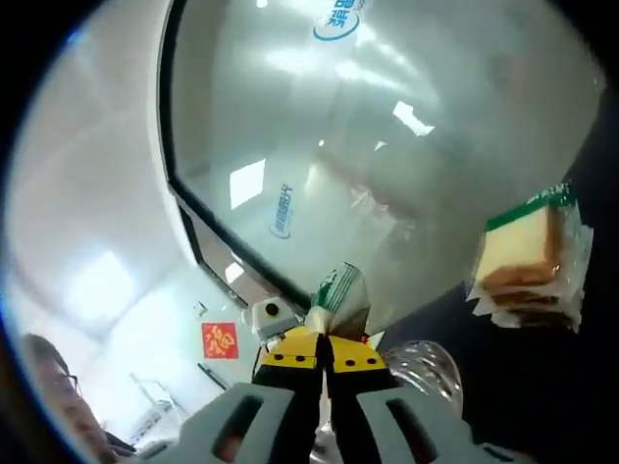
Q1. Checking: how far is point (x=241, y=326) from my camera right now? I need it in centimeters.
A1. 160.3 centimeters

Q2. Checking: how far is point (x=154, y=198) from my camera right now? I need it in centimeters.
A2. 138.5 centimeters

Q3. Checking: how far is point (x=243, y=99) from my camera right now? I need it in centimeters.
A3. 51.0 centimeters

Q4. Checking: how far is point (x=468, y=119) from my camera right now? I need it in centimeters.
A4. 24.2 centimeters

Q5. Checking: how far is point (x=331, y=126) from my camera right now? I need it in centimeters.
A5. 41.6 centimeters

